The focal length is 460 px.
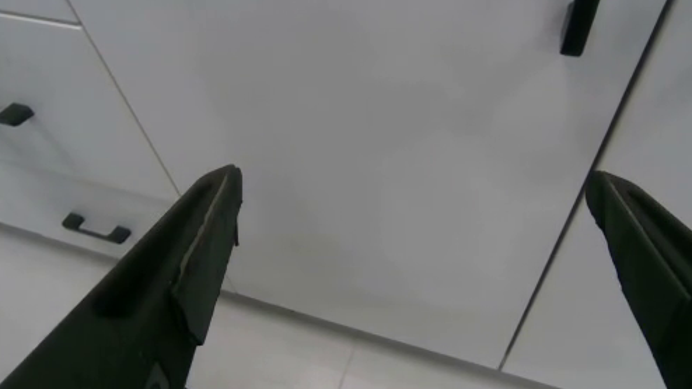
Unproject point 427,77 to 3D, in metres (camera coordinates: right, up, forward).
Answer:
(0.053, 0.075, 0.291)

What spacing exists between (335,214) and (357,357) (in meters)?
0.359

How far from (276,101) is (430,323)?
335 millimetres

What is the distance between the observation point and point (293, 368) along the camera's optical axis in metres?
0.731

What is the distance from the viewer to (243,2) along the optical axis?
30.8cm

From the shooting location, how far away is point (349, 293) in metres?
0.577

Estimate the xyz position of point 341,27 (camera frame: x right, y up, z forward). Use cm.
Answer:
(-0.3, 10.6, 29.1)

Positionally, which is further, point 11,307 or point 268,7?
point 11,307

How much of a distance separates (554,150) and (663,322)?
227mm

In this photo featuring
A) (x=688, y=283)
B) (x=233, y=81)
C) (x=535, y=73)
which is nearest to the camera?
(x=688, y=283)

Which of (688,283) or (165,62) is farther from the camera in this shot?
(165,62)

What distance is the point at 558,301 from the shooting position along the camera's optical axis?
413mm

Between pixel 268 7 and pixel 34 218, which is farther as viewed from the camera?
pixel 34 218

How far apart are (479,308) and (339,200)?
0.627ft

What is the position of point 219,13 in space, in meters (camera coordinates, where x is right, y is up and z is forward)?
(-0.087, 0.125, 0.324)

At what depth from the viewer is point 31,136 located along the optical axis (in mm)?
549

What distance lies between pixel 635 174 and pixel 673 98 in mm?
59

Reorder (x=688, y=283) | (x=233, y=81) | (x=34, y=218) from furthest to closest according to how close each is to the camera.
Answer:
(x=34, y=218)
(x=233, y=81)
(x=688, y=283)

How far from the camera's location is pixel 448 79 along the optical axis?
0.286 metres

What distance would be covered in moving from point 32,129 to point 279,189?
295mm

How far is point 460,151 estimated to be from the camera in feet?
1.071

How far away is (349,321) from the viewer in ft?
2.116

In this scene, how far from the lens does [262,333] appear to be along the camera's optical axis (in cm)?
77.1
